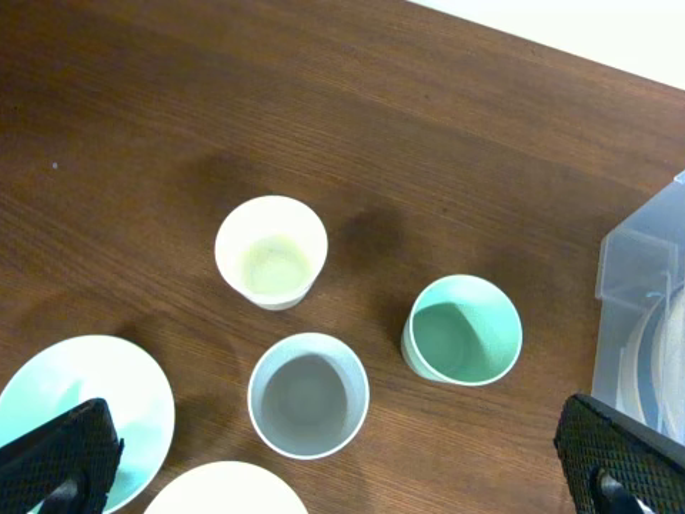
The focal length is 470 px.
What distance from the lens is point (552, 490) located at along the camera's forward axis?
366 millimetres

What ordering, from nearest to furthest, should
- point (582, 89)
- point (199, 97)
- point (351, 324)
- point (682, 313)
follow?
point (682, 313), point (351, 324), point (199, 97), point (582, 89)

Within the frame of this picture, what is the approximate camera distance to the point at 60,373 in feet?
1.127

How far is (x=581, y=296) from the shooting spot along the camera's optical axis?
1.389 feet

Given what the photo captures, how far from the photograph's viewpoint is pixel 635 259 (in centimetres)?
36.7

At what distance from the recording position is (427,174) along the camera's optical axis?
0.453m

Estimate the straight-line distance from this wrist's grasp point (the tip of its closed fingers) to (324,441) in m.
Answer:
0.255

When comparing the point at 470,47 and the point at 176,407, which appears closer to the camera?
the point at 176,407

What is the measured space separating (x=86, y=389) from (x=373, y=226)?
27.2 cm

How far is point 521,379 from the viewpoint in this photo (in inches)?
15.49

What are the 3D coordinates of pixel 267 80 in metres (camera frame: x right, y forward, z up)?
(-0.077, 0.475, 0.181)

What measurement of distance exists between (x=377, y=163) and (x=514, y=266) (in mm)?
162

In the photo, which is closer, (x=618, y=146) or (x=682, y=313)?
(x=682, y=313)

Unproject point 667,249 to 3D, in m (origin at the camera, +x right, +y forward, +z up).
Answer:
(0.227, 0.321, 0.005)

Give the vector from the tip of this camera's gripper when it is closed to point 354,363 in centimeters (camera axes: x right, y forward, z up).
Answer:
(0.9, 20.9, -3.6)

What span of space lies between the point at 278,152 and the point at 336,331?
7.17 inches

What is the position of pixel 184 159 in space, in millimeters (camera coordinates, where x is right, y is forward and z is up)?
(-149, 437, 92)

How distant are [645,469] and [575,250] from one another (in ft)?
1.347

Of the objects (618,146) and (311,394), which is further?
(618,146)

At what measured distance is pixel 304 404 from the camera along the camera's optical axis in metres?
0.370

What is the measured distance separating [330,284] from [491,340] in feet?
0.464

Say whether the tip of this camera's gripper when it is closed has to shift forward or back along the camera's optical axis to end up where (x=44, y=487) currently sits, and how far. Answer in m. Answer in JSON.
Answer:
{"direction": "back", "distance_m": 0.023}

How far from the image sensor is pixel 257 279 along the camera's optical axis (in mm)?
401

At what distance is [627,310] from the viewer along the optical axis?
1.235 ft

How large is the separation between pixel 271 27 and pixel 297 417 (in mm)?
399

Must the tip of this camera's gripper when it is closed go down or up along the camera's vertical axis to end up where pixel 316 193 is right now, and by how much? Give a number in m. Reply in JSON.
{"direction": "up", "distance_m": 0.094}

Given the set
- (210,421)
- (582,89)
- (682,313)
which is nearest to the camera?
(682,313)
